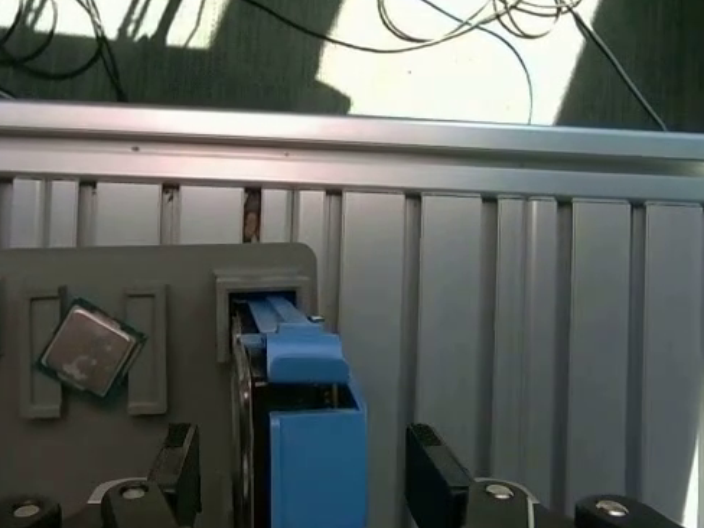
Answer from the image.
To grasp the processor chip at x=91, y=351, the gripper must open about 0.037 meters.
